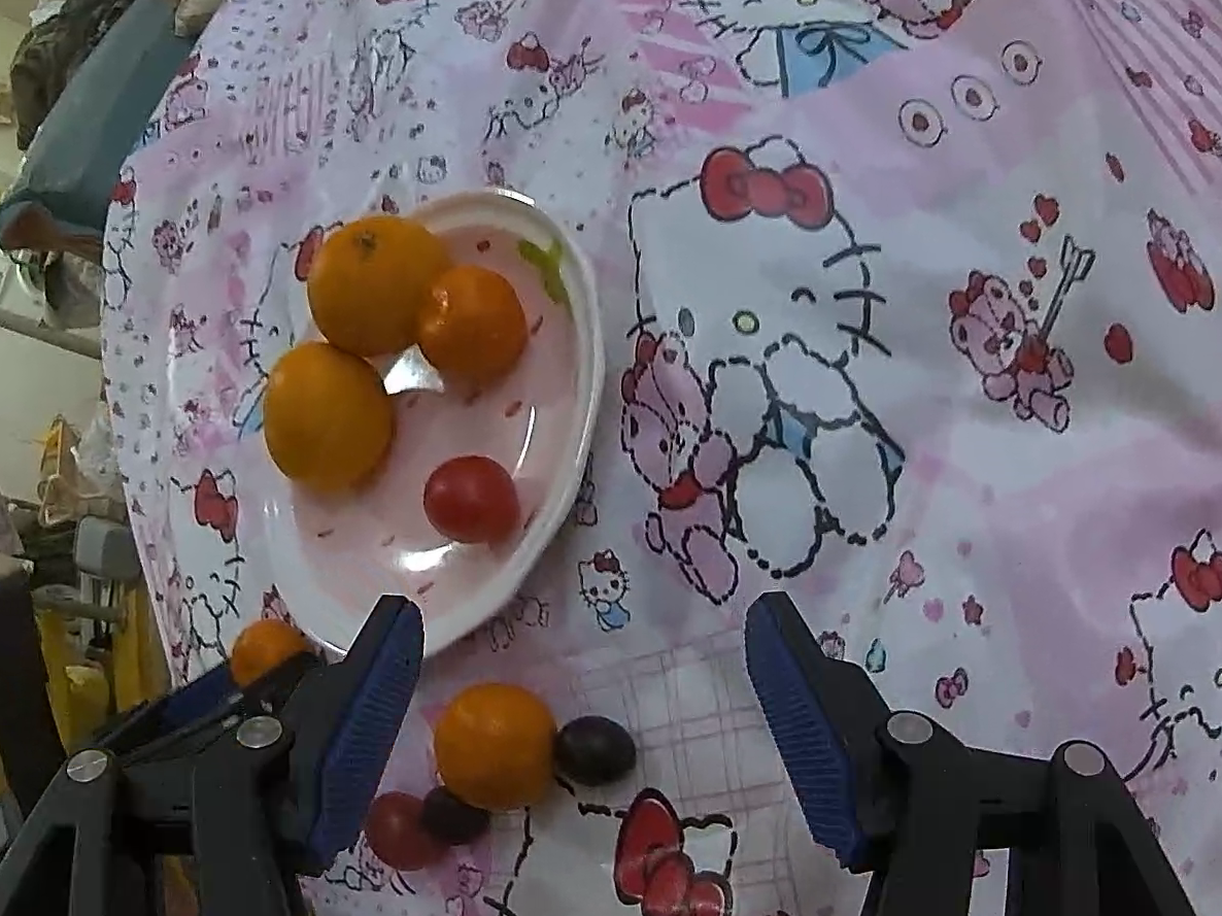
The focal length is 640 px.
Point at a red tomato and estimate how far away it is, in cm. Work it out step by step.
Pixel: (468, 490)
Opposite edges: (471, 455), (471, 542)
Size in the image = 542 − 455 = 87 px
Real size ≈ 2.9 cm
Distance from the camera = focal length × real size / size in the image = 640 × 2.9 / 87 = 21.3 cm
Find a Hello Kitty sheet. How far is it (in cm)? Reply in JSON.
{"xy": [978, 128], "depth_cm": 15.1}
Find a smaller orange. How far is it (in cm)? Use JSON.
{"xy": [491, 738], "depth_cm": 17.6}
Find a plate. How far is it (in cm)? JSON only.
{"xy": [342, 551], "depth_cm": 27.0}
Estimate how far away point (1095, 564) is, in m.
0.117
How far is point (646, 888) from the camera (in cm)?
15.3
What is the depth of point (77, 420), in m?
1.896
